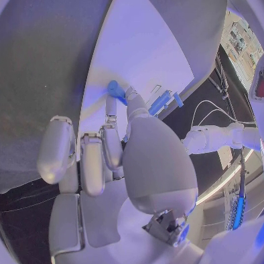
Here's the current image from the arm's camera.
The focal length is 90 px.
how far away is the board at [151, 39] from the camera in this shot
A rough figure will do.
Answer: about 3 in
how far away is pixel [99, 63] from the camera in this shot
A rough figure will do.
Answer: about 3 in
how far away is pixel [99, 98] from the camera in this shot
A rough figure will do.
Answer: about 5 in
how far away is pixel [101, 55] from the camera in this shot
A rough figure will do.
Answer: about 3 in
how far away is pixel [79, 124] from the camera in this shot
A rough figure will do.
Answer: about 5 in
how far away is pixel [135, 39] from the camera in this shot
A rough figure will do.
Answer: about 3 in
